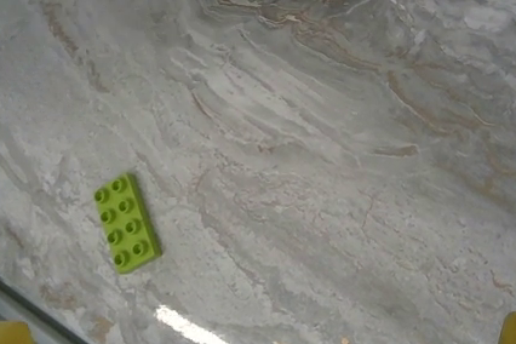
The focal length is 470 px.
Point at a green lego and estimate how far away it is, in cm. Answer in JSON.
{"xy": [124, 217], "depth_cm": 32.6}
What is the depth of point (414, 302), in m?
0.257
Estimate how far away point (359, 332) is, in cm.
26.5
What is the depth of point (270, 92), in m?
0.314
